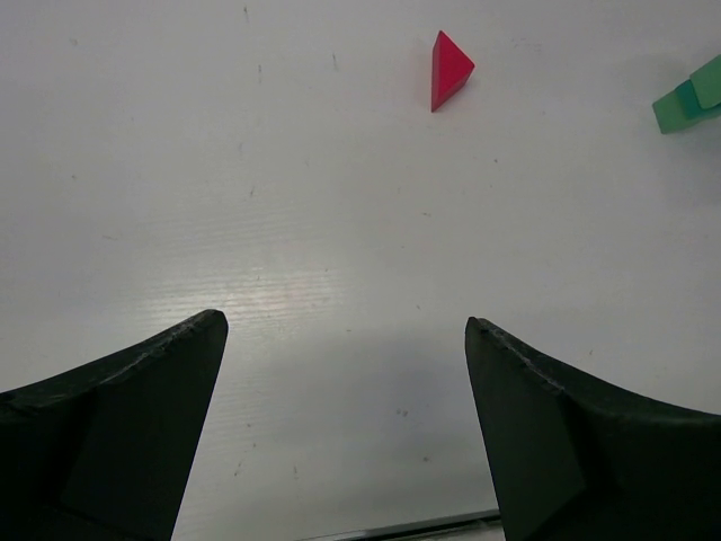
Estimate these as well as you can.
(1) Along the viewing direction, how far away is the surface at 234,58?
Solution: Looks like 36.8 cm.
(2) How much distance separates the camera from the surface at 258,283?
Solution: I'd estimate 34.8 cm.
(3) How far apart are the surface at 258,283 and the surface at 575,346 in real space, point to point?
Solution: Close to 26.3 cm.
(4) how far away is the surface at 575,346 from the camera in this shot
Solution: Depth: 36.3 cm.
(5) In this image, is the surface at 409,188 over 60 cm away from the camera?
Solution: No
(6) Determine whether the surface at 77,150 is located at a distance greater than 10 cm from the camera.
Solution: Yes
